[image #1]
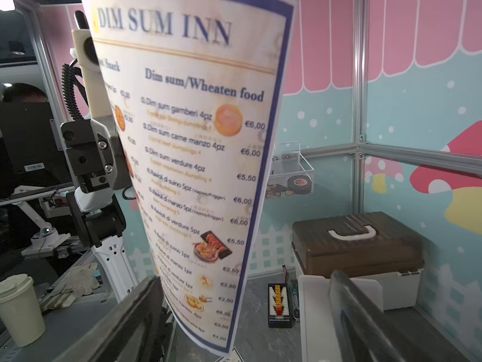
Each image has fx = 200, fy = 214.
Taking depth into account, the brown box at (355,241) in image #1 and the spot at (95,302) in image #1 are 0.915 m apart.
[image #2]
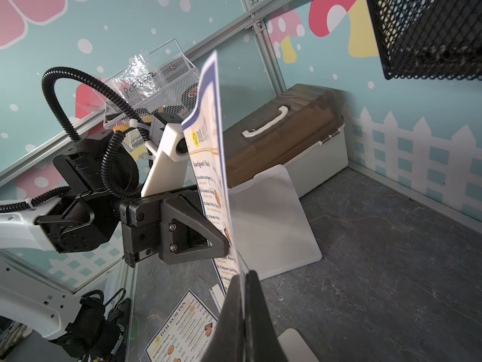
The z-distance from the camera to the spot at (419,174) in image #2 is 0.430 m.
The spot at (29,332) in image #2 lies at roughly 0.709 m from the camera.
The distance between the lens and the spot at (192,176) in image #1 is 0.087 m.
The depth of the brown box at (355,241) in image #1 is 0.564 m.
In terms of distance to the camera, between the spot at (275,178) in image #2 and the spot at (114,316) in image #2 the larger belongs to the spot at (114,316) in image #2.
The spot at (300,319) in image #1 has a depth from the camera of 0.464 m.
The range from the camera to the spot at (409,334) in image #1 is 0.536 m.
